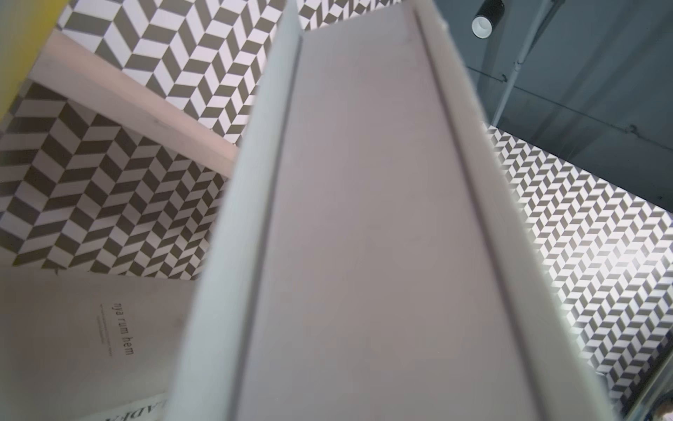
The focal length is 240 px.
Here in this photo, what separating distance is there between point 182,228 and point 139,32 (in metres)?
0.291

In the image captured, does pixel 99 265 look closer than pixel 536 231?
Yes

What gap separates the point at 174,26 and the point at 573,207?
979 millimetres

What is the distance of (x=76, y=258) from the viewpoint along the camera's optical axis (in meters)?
0.343

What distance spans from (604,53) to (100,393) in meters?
3.054

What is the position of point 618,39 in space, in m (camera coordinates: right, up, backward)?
(1.946, 1.281, -1.730)

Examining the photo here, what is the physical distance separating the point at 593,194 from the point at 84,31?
42.51 inches

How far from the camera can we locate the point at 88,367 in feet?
0.723

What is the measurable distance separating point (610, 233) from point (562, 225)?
115mm

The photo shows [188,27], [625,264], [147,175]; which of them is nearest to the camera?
[188,27]

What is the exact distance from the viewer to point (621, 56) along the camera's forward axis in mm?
1787

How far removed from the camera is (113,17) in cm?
25.8

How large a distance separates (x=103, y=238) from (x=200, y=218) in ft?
0.460

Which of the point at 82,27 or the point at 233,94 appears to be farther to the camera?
the point at 233,94

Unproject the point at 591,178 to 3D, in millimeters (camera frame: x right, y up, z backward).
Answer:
(699, 129, -692)

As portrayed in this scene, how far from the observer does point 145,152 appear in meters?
0.357

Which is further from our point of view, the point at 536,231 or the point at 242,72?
the point at 536,231

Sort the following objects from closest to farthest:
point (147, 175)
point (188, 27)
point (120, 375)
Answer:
point (120, 375), point (188, 27), point (147, 175)

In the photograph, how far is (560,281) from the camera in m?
0.683

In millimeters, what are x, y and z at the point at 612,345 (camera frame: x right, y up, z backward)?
(704, -307, -635)

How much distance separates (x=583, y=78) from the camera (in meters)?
2.041

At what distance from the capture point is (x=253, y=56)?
0.389 m

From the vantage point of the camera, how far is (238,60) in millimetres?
374
